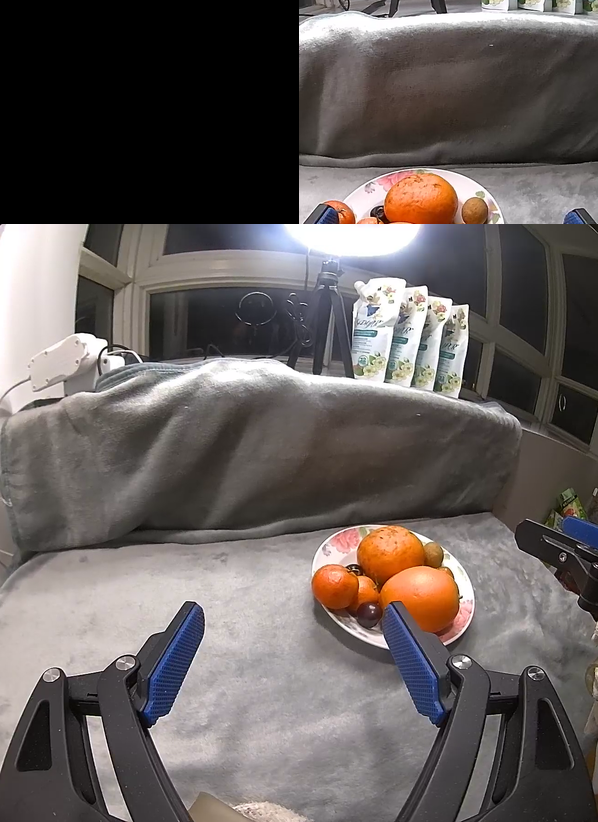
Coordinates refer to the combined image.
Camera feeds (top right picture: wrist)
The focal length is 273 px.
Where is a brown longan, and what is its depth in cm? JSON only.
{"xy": [473, 211], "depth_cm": 25.5}
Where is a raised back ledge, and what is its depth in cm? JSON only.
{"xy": [430, 92], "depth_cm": 32.8}
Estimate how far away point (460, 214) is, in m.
0.287
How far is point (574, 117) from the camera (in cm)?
33.0
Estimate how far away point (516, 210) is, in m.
0.300
